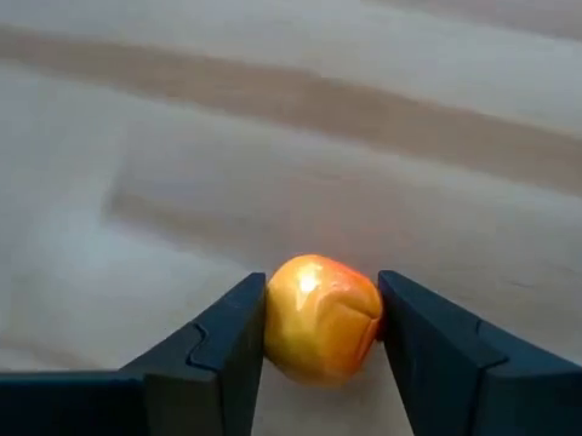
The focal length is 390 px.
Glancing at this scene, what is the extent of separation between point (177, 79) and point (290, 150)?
0.144ft

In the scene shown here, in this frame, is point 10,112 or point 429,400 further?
point 10,112

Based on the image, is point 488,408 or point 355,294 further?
point 355,294

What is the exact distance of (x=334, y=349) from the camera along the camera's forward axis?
0.086 meters

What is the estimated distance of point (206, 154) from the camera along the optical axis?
12.2cm

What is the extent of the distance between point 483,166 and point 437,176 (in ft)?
0.044

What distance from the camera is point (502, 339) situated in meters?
0.066

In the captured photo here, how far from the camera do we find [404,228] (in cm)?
11.4

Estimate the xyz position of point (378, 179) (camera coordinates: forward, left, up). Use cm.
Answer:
(11.6, -2.6, 1.1)

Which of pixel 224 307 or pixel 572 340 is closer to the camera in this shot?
pixel 224 307

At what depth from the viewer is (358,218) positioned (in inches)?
4.55

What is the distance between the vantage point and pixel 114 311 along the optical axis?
0.121 metres

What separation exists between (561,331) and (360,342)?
0.062 meters

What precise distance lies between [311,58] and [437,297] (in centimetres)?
8.0

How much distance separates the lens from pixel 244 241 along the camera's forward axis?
119mm

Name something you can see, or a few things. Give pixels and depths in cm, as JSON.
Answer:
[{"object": "small round orange-yellow toy fruit", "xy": [318, 317], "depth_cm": 8.6}]

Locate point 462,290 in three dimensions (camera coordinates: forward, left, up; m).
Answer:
(0.111, -0.048, -0.020)

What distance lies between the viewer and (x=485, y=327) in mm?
71
